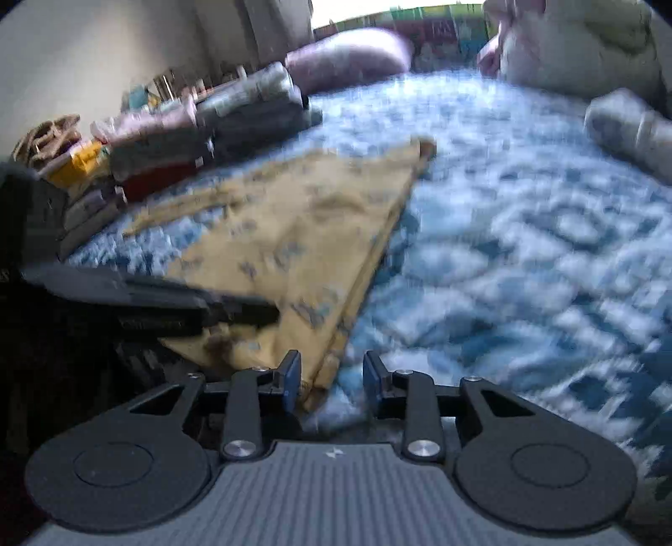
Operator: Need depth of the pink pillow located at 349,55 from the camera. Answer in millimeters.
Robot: 1089 mm
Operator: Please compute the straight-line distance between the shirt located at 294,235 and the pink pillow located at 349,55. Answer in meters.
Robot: 1.258 m
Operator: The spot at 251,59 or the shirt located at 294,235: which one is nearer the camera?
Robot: The shirt located at 294,235
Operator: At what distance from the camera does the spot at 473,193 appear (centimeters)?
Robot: 26.0 cm
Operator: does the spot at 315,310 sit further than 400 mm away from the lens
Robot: No
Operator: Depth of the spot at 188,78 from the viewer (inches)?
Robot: 68.0 in
